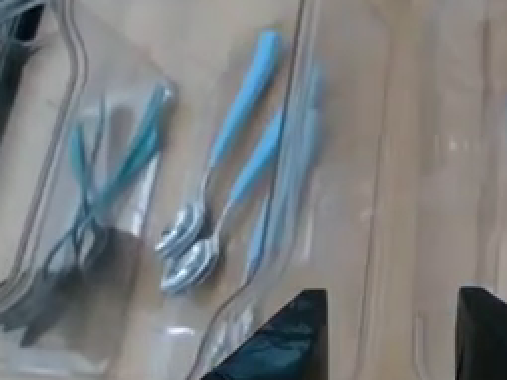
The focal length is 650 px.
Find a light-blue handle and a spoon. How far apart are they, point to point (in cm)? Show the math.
Light-blue handle: pixel (267, 56), depth ~ 40.8 cm
Spoon: pixel (179, 235), depth ~ 39.8 cm
Gap across the image ~ 12.5 cm
Depth gap = 40.8 - 39.8 = 1.0 cm
Straight-line distance = sqrt(gap across the image**2 + depth gap**2) = sqrt(12.5**2 + 1.0**2) = 12.5 cm
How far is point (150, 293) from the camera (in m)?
0.413
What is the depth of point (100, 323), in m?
0.431
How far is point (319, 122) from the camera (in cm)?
37.6
